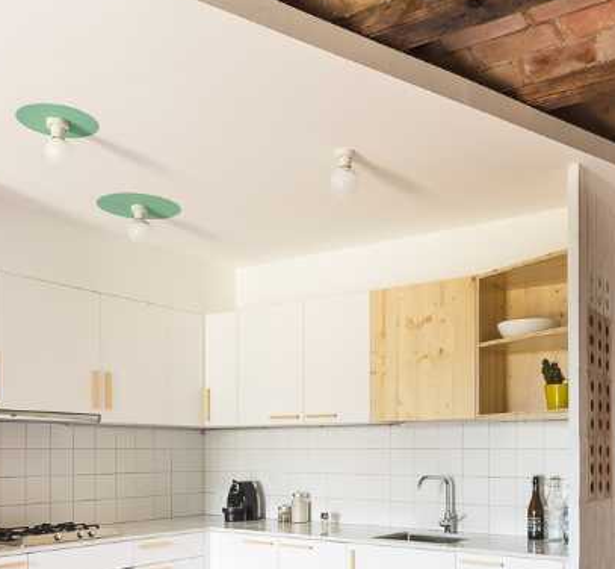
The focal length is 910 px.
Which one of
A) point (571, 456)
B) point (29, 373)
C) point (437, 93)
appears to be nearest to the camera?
point (437, 93)

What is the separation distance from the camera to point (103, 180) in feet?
13.2

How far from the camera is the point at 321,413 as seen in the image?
16.2ft

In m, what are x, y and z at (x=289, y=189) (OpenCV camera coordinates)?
(-0.08, -0.42, 4.05)

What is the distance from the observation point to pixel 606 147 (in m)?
3.62

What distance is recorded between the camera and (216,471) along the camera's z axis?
19.0ft

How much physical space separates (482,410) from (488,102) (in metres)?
1.78

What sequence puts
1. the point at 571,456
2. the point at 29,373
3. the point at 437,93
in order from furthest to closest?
the point at 29,373 → the point at 571,456 → the point at 437,93

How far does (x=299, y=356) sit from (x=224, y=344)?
0.58 m

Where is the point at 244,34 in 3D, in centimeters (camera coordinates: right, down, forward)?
(-17, -68, 249)

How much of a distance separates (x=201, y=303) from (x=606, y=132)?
2719 millimetres

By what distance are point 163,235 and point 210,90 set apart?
213 centimetres

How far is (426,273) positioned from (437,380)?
2.28ft

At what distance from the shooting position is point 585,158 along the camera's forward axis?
3543 millimetres

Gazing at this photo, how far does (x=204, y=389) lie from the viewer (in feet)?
18.0

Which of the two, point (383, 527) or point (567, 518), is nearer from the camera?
point (567, 518)

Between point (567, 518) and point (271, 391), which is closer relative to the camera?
point (567, 518)

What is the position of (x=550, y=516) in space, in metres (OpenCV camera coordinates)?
(1.18, 1.13, 4.37)

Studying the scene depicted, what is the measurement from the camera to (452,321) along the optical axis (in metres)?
4.44

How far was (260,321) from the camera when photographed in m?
5.27

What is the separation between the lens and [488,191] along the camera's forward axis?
406 cm

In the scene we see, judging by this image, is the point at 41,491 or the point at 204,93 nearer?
the point at 204,93

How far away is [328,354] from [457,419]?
2.73ft
